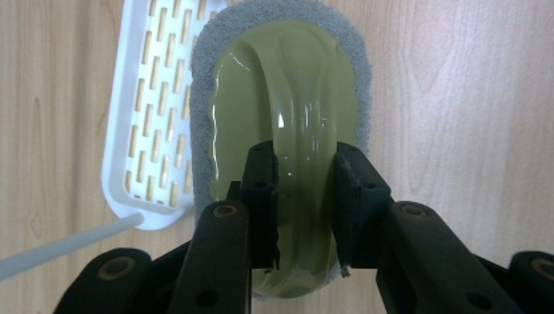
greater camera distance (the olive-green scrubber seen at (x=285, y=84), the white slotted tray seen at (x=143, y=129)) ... the white slotted tray
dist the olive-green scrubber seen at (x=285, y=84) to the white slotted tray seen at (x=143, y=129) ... 13.2 centimeters
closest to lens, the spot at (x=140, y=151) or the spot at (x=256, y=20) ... the spot at (x=256, y=20)
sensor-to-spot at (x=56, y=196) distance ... 22.5 centimeters
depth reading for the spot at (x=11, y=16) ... 22.2 centimeters
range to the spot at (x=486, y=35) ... 15.7 centimeters
